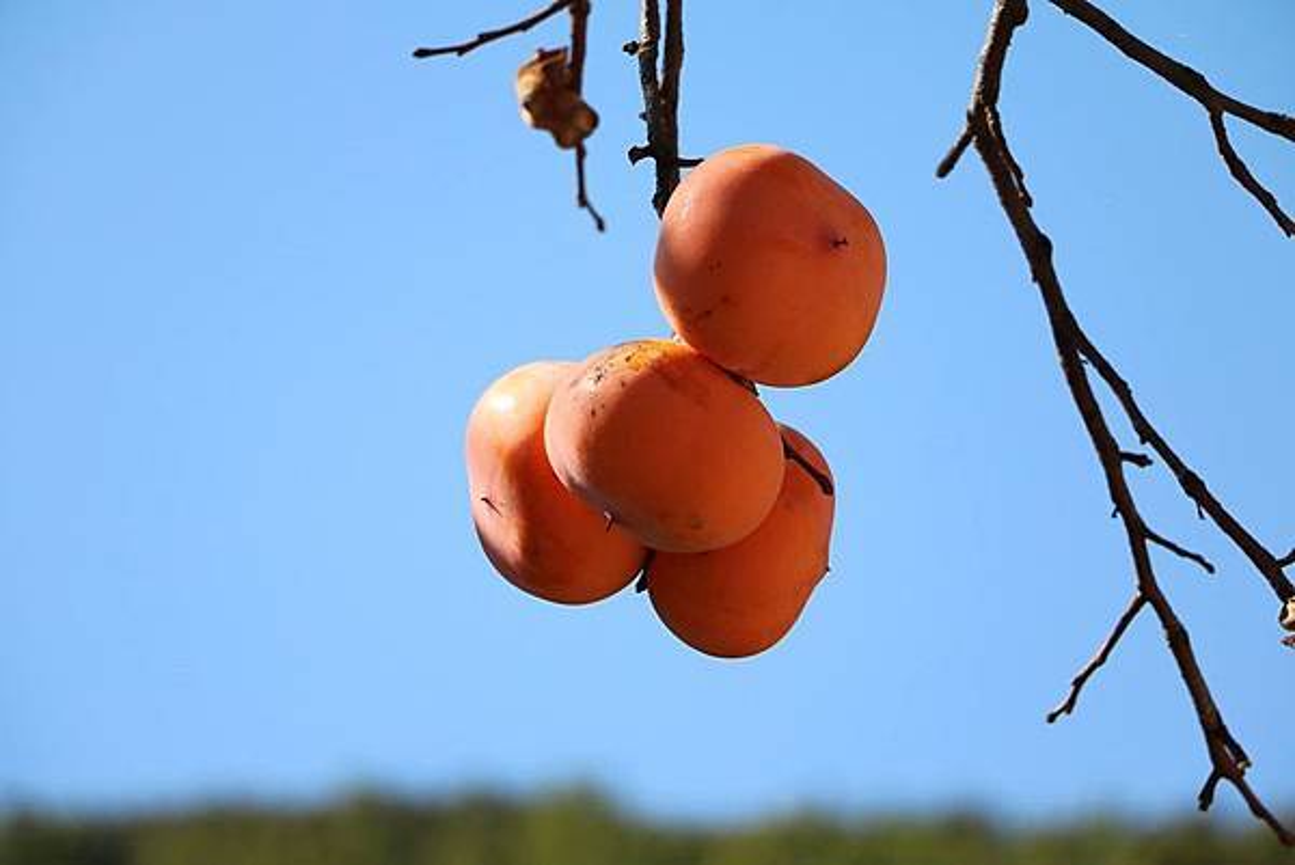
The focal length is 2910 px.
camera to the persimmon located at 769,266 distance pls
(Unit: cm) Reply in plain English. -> Looking through the camera, the persimmon located at 769,266 is about 83.2 cm away.
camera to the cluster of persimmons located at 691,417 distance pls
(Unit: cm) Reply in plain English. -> Looking through the camera, the cluster of persimmons located at 691,417 is about 83.0 cm away.
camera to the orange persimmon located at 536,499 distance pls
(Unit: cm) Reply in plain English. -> Looking through the camera, the orange persimmon located at 536,499 is about 87.5 cm away.
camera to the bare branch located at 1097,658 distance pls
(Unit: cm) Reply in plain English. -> Looking through the camera, the bare branch located at 1097,658 is about 90.5 cm away.
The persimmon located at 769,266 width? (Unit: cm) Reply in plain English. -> The estimated width of the persimmon located at 769,266 is 7.1 cm.
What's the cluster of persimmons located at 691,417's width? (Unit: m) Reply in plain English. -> The cluster of persimmons located at 691,417 is approximately 0.094 m in width.
